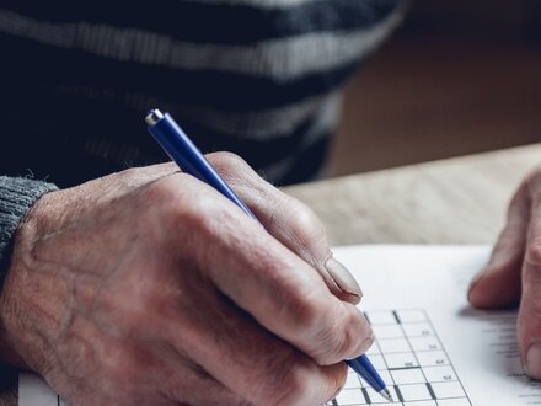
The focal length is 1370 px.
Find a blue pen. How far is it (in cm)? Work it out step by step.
Position in the image: (213, 179)
Endpoints: (151, 112), (392, 400)
Size in pixels = √((392 − 151)² + (400 − 112)²) = 376 px
Physical size ≈ 13.4 cm
Depth = focal length × physical size ÷ size in pixels = 1370 × 13.4 ÷ 376 = 48.8 cm
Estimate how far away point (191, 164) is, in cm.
49.2
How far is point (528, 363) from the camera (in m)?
0.541
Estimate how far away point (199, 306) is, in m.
0.465
